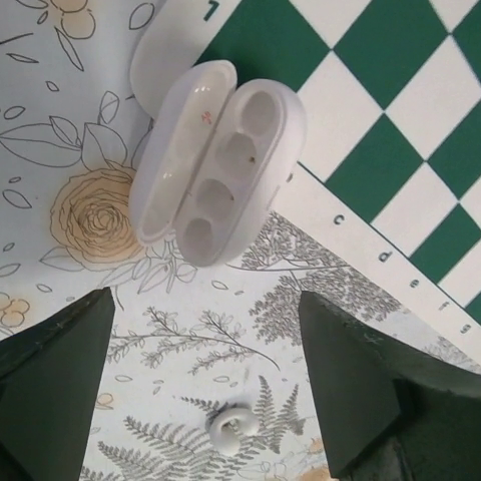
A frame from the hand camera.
How far forward, along the gripper's axis, is the charging case at (227, 137) from the tips of the jaws, in millimetres?
Answer: 35
The earbud at (221, 433) within 50 mm of the fingers' ends? (Y/N)
Answer: N
For the charging case at (227, 137), what's the left/right correction for the gripper, in millimetres? Use signs: + is left.
Answer: -8
